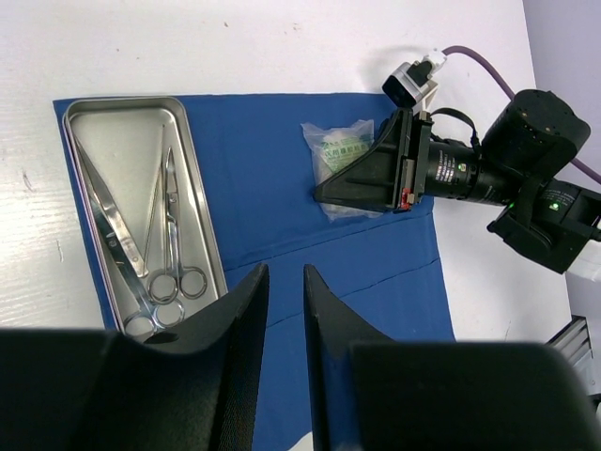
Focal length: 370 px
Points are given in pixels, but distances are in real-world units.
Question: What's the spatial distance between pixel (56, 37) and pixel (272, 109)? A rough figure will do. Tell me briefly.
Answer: Somewhere around 8 inches.

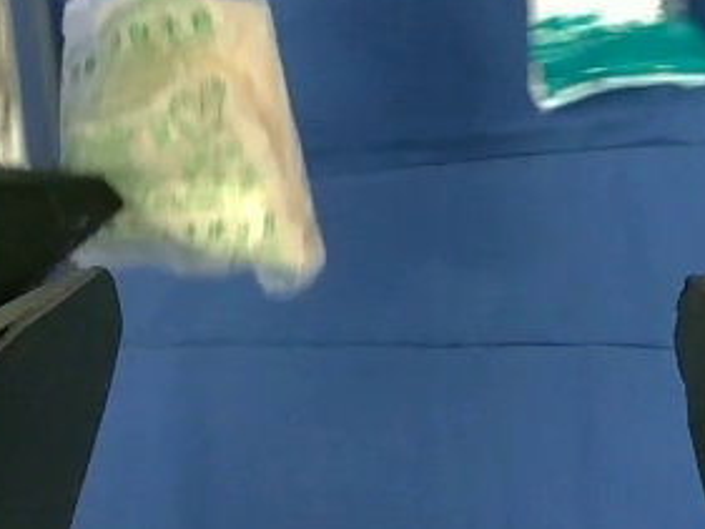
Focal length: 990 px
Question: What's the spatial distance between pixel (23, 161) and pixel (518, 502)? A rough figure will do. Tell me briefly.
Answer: Somewhere around 10 inches.

